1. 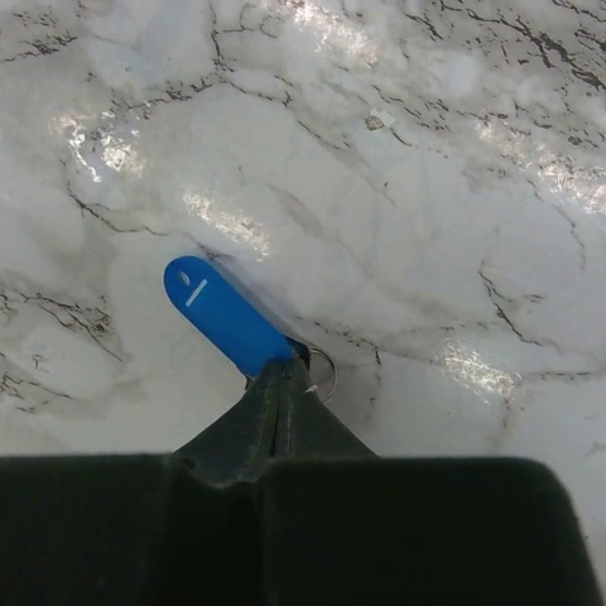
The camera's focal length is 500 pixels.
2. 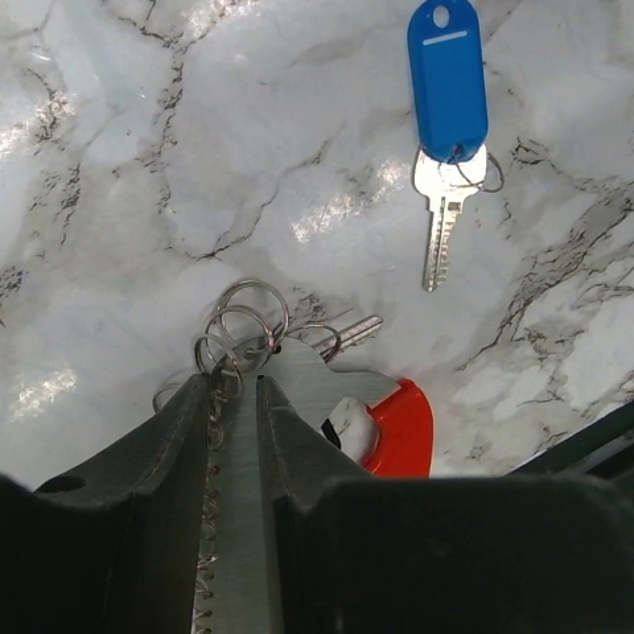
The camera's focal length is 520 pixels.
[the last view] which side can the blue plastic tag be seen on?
Right
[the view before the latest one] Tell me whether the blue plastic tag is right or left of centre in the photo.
Left
